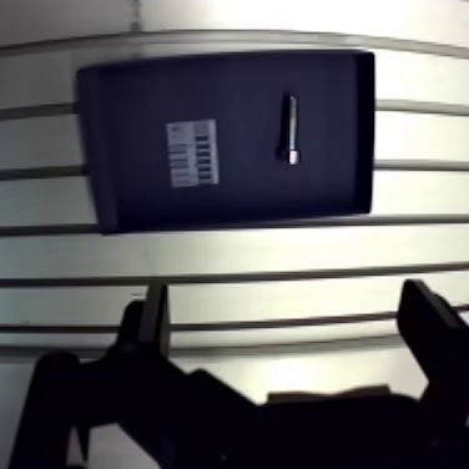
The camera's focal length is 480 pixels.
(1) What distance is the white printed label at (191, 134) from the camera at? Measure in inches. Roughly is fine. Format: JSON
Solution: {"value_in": 14}
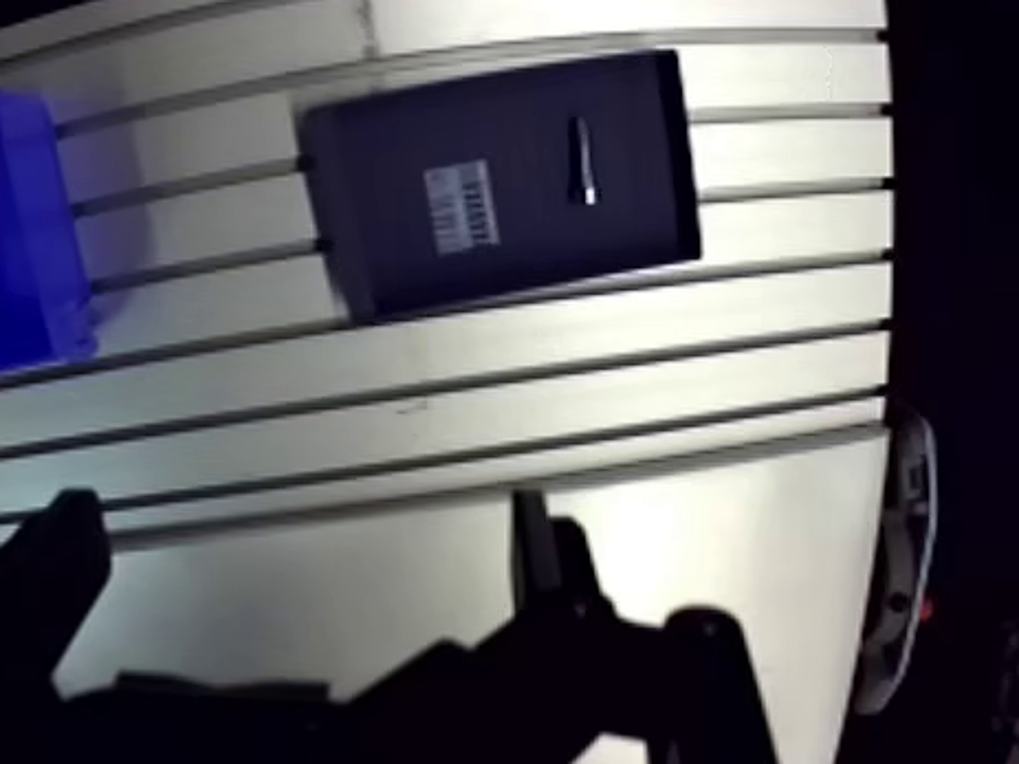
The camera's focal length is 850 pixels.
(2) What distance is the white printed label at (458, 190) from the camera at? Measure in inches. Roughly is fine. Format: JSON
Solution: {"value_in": 19}
